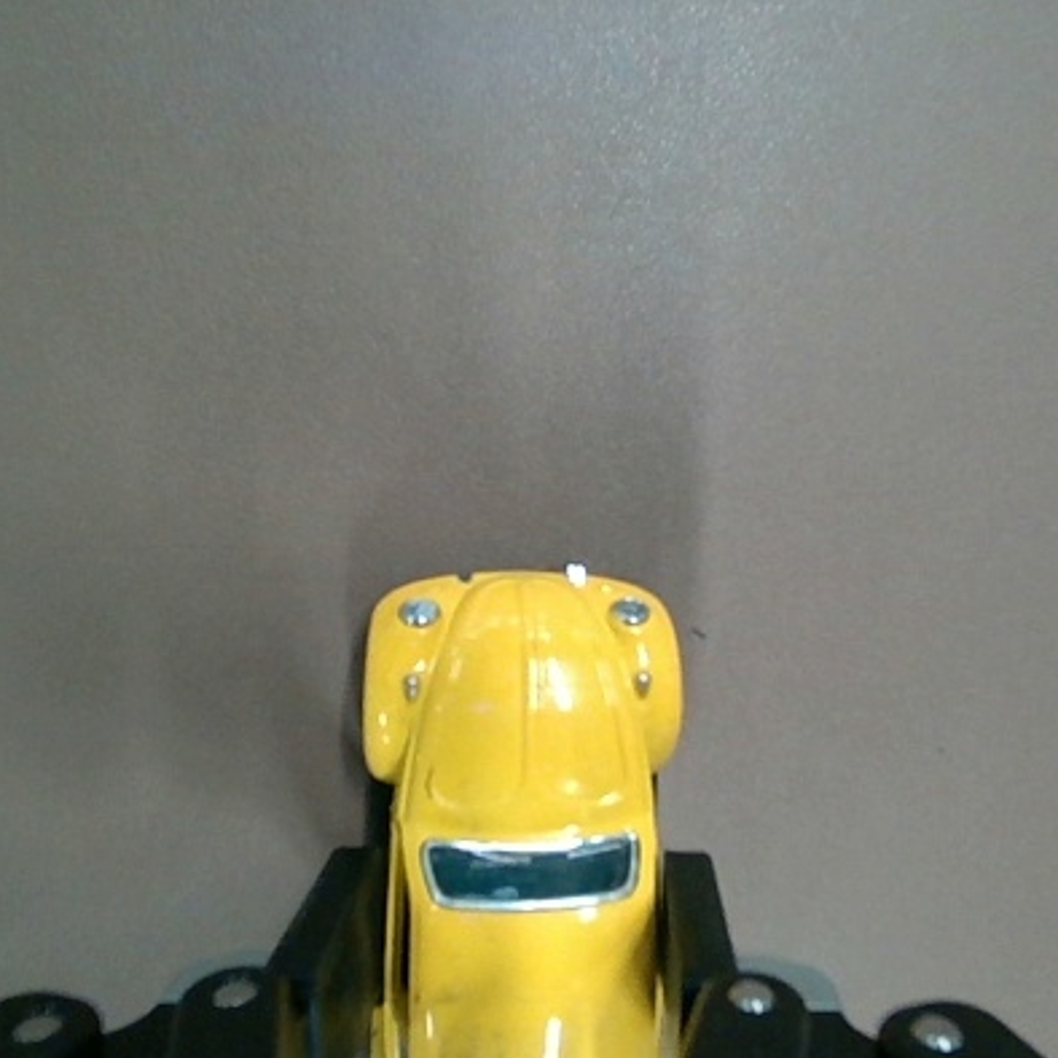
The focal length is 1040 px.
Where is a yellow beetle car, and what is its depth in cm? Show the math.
Location: (524, 688)
Edge pixels: (390, 868), (659, 868)
Apparent span = 659 - 390 = 269 px
Physical span ~ 3.7 cm
Distance = focal length * physical span / apparent span = 1040 * 3.7 / 269 = 14.3 cm
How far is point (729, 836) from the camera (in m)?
0.179
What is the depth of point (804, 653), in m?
0.178
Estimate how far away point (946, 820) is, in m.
0.185
